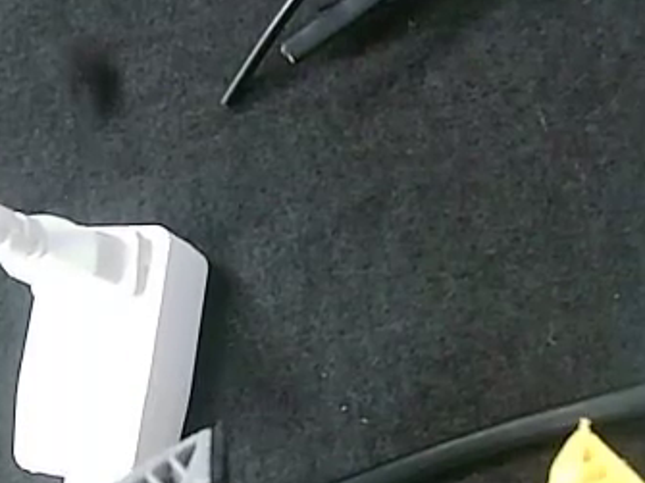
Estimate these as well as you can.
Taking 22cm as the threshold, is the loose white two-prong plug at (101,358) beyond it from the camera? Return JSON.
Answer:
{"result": false}
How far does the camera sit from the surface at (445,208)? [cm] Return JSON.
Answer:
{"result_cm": 16.7}
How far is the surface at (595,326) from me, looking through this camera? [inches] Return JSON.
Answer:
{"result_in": 6.0}
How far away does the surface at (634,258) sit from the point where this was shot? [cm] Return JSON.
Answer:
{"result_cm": 15.3}
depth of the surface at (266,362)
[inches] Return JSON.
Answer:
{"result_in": 6.6}
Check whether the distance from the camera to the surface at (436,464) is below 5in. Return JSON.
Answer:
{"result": false}
